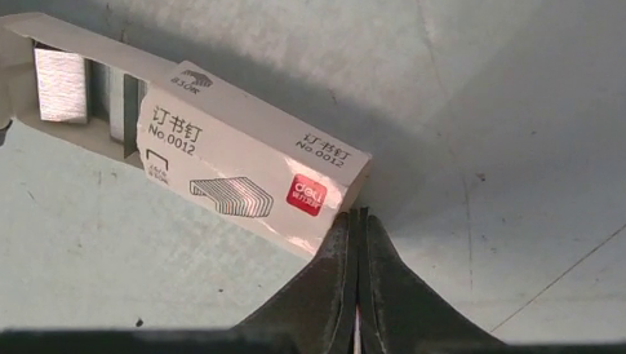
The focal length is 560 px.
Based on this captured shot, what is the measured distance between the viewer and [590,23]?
0.109 metres

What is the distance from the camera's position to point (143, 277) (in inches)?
7.70

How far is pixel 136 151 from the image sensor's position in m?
0.160

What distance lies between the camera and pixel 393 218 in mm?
149

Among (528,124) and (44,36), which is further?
(44,36)

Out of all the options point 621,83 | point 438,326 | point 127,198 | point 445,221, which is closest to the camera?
point 438,326

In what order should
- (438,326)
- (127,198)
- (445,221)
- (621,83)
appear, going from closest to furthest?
(438,326) → (621,83) → (445,221) → (127,198)

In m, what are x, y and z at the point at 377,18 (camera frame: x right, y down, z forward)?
(0.015, -0.036, 0.125)

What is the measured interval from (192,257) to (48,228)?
0.057m

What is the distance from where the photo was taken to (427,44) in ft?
0.405

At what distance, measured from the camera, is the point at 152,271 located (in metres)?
0.193

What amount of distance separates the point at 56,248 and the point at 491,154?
0.156m

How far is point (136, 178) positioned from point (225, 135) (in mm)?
57

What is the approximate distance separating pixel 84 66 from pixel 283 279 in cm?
8.2

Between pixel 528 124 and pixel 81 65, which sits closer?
pixel 528 124

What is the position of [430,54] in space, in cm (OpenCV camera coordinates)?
(2.7, -2.8, 12.5)

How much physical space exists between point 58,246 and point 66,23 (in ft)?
0.286

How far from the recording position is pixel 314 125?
14.4 cm

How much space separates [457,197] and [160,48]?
8.7cm

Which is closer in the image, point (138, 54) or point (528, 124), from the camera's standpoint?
point (528, 124)

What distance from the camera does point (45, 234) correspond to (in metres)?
0.204

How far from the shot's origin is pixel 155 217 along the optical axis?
0.180m

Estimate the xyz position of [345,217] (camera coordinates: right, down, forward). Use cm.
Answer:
(0.8, 1.0, 13.5)
